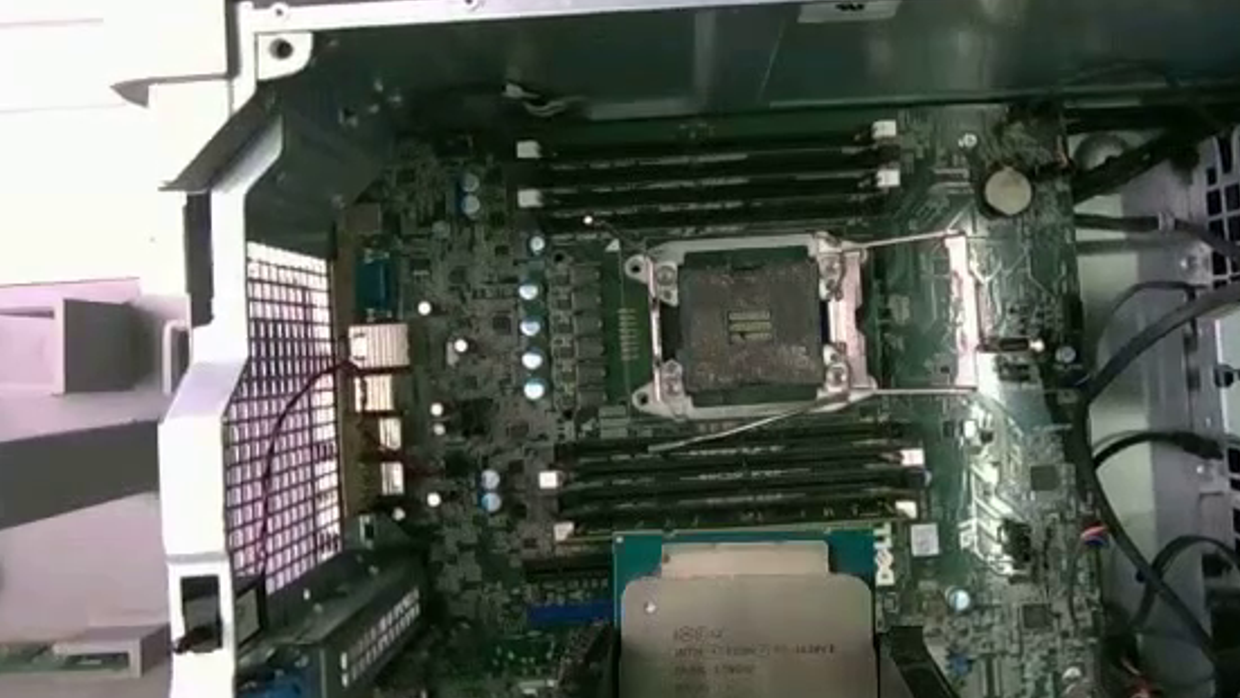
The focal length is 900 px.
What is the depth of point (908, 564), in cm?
37.8
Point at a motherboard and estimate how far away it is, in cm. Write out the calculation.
Location: (766, 325)
Endpoints: (361, 416), (1061, 424)
Size in the image = sqrt((1061 - 361)^2 + (424 - 416)^2) = 700 px
Real size ≈ 29.2 cm
Distance = focal length * real size / size in the image = 900 * 29.2 / 700 = 37.5 cm
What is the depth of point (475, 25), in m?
0.24
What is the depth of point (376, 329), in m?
0.35
